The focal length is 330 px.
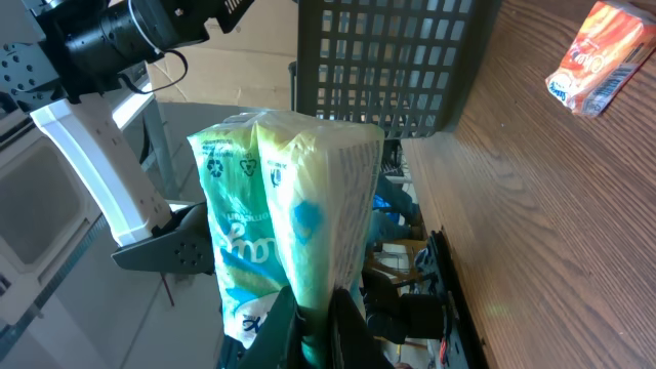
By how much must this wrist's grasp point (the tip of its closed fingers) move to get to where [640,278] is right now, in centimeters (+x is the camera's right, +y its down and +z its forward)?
(22.2, 3.2, 13.8)

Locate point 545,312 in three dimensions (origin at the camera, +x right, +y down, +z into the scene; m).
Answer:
(0.212, 0.124, 0.317)

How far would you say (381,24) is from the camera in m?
0.444

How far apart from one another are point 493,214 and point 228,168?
417mm

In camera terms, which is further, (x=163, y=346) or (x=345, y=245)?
(x=163, y=346)

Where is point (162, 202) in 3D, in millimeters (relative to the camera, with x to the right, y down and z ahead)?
(-215, 26, 438)

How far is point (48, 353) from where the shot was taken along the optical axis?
2180 mm

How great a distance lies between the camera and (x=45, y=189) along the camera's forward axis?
2154mm

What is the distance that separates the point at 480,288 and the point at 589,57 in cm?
29.9

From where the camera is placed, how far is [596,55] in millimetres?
250

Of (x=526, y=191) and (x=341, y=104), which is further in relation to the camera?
(x=341, y=104)

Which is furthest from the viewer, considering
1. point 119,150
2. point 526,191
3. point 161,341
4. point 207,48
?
point 161,341

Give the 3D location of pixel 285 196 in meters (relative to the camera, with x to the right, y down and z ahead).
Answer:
(-0.008, 0.003, 0.070)

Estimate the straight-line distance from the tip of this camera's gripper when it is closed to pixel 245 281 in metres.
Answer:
0.024

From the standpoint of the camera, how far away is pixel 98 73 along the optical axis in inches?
14.00

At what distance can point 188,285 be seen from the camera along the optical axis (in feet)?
11.813

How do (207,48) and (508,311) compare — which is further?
(207,48)

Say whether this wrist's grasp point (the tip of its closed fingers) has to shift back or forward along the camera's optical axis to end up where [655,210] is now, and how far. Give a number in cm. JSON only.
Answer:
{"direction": "forward", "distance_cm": 13.2}

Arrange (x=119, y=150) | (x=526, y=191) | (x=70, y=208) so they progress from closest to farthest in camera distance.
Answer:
(x=526, y=191) → (x=119, y=150) → (x=70, y=208)

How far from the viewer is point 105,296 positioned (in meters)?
2.656

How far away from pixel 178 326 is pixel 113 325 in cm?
79.4

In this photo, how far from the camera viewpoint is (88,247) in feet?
8.194

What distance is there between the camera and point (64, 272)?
2.237 metres

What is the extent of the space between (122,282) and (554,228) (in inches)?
130.02

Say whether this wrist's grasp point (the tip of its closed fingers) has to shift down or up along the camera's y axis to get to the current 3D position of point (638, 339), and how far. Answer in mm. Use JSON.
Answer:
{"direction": "down", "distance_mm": 74}

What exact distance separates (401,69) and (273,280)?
45.9cm

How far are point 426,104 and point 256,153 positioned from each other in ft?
1.633
